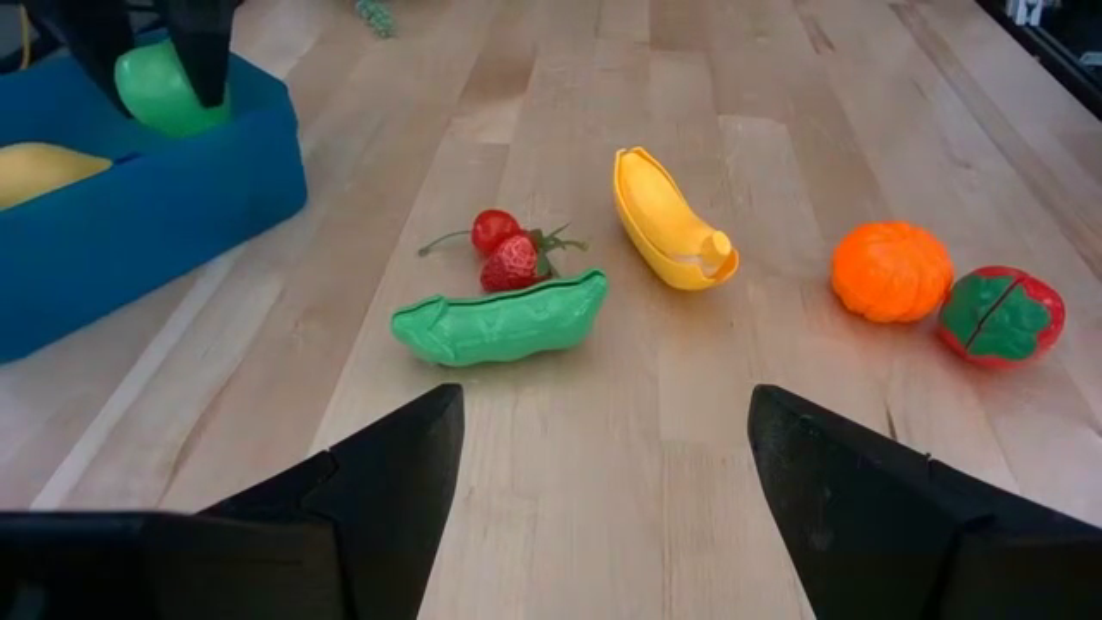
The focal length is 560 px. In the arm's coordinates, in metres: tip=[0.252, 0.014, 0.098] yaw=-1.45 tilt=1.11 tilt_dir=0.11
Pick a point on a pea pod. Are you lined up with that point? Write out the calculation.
Pea pod: at (500, 322)
Going straight down, the gripper lands at: (580, 590)
Error right in the picture ≈ -0.032 m
Error up in the picture ≈ 0.094 m
Picture right, in the arm's axes = (cos(yaw), sin(yaw)) = (cos(-1.45), sin(-1.45)) = (0.121, -0.993)
Picture up, in the arm's axes = (-sin(yaw), cos(yaw)) = (0.993, 0.121)
Move = error right × picture right + error up × picture up = -0.032 × (0.121, -0.993) + 0.094 × (0.993, 0.121) = (0.089, 0.043) m
Target = tip + move = (0.252, 0.014) + (0.089, 0.043) = (0.341, 0.057) m
Distance to move = √(0.089² + 0.043²) = 0.099 m
Lined up (within 0.02 m)? 0.099 ≥ 0.02, so no
